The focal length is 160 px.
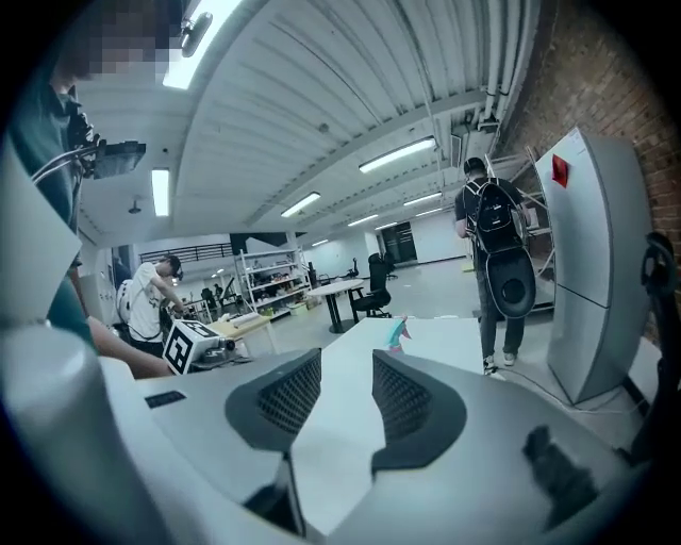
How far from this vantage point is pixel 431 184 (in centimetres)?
409.2

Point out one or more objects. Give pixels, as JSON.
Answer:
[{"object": "bottle", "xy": [400, 334]}]

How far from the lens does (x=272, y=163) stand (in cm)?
209.4

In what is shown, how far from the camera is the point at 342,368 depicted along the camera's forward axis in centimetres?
52.9

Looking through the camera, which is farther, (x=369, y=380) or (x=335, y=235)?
(x=335, y=235)

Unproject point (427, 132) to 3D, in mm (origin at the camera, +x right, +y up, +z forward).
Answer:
(1318, 2267, 1907)

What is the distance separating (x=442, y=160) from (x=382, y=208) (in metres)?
2.477

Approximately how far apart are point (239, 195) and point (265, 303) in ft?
8.566

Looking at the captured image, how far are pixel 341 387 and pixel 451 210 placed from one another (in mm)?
6264

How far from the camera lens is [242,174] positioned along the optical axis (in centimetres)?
207.2

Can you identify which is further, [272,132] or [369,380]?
[272,132]

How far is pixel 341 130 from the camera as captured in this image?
1.747m

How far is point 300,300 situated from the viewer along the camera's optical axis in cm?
486.0

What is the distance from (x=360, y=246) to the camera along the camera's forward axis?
16.033 feet

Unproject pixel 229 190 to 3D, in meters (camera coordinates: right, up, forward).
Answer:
(-2.078, 1.517, 2.339)

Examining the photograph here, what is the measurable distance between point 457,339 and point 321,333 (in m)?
2.606

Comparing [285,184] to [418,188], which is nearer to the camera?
[285,184]

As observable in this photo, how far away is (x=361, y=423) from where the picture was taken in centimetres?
29.7
